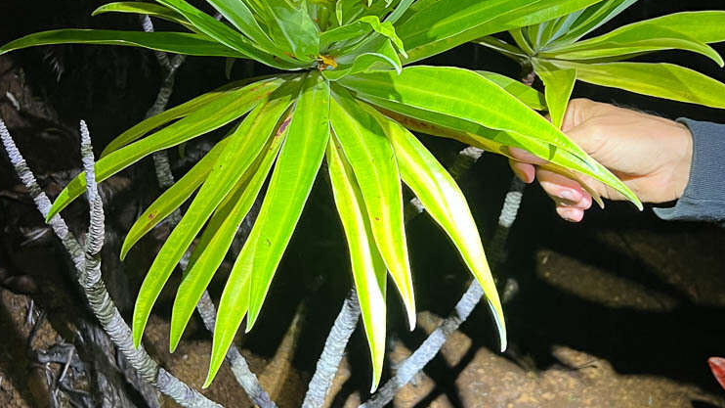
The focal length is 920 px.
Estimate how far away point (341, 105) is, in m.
0.58
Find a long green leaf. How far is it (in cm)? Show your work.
Pixel: (477, 113)
Edges: (344, 80), (639, 201)
Size in the image = √((639 − 344)² + (201 − 80)²) = 319 px
Real size ≈ 17.8 cm
Distance from the camera = focal length × real size ÷ size in the image = 920 × 17.8 ÷ 319 = 51.3 cm
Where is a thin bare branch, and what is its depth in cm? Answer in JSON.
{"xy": [122, 328], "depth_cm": 59.7}
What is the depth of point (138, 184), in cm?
103.5
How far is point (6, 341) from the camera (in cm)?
90.2
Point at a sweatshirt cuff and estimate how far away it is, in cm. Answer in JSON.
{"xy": [721, 176], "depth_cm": 72.9}
